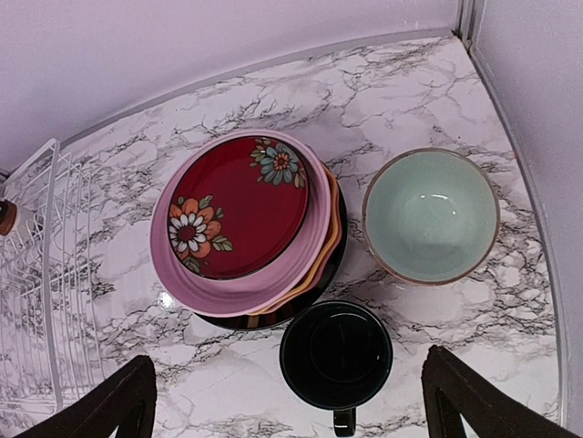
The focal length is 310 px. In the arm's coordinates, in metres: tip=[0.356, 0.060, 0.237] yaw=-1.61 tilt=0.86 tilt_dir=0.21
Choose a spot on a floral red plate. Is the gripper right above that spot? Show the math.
Floral red plate: pixel (239, 206)
Where the gripper would land: (348, 343)
Gap right in the picture: about -0.097 m
Gap up in the picture: about 0.137 m
Picture right, in the arm's axes = (cos(yaw), sin(yaw)) = (cos(-1.61), sin(-1.61)) = (-0.039, -0.999)
Picture up, in the arm's axes = (-sin(yaw), cos(yaw)) = (0.999, -0.039)
Move = gap right * picture right + gap up * picture up = -0.097 * (-0.039, -0.999) + 0.137 * (0.999, -0.039) = (0.141, 0.092) m
New position = tip + move = (0.356, 0.060) + (0.141, 0.092) = (0.497, 0.152) m
Distance to move = sqrt(0.141^2 + 0.092^2) = 0.168 m
Lined up (within 0.02 m)? 0.168 >= 0.02, so no
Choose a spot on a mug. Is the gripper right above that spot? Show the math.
Mug: pixel (334, 353)
Where the gripper would land: (348, 343)
Gap right in the picture: about -0.014 m
Gap up in the picture: about -0.010 m
Picture right, in the arm's axes = (cos(yaw), sin(yaw)) = (cos(-1.61), sin(-1.61)) = (-0.039, -0.999)
Picture up, in the arm's axes = (-sin(yaw), cos(yaw)) = (0.999, -0.039)
Move = gap right * picture right + gap up * picture up = -0.014 * (-0.039, -0.999) + (-0.010) * (0.999, -0.039) = (-0.009, 0.014) m
New position = tip + move = (0.356, 0.060) + (-0.009, 0.014) = (0.347, 0.074) m
Distance to move = sqrt((-0.009)^2 + 0.014^2) = 0.017 m
Lined up (within 0.02 m)? 0.017 < 0.02, so yes
